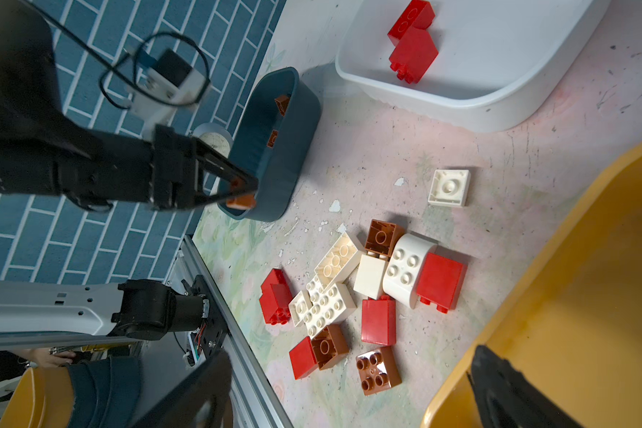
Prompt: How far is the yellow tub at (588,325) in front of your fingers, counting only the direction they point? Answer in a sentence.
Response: The approach depth from the fingertips to the yellow tub at (588,325) is about 5.0 centimetres.

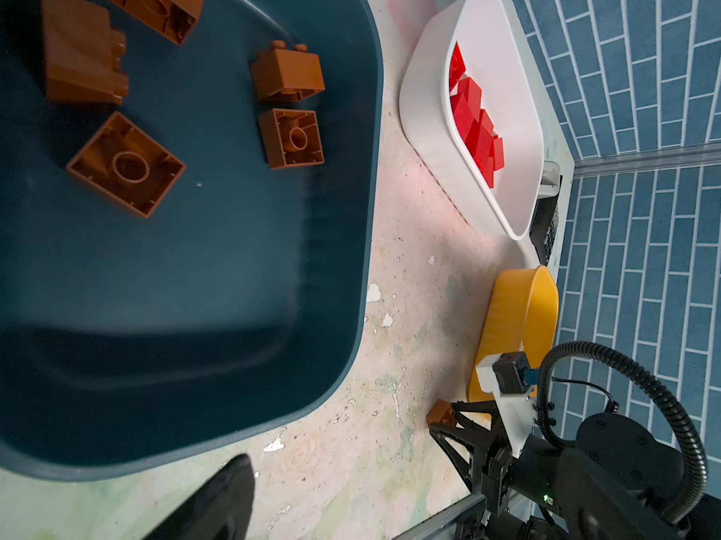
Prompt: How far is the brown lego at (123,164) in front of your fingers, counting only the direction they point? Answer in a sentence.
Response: The approach depth from the fingertips to the brown lego at (123,164) is about 10.2 centimetres.

